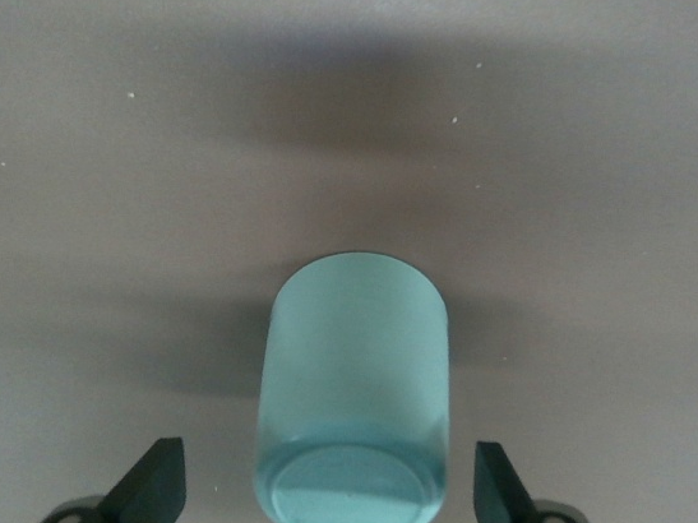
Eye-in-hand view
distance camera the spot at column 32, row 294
21.0 cm
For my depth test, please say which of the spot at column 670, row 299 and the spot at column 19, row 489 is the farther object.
the spot at column 19, row 489
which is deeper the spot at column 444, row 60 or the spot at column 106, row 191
the spot at column 106, row 191
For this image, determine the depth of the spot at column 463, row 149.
17.2 cm
